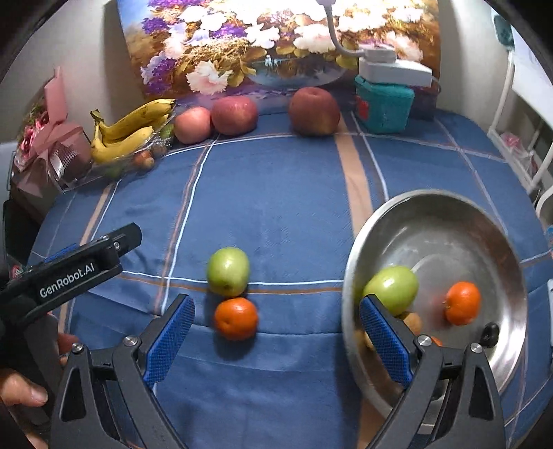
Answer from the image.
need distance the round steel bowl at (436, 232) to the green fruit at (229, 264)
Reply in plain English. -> A straight line from the round steel bowl at (436, 232) to the green fruit at (229, 264) would be 214 mm long.
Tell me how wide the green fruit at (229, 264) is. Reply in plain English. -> Width-wise, the green fruit at (229, 264) comes in at 35 mm.
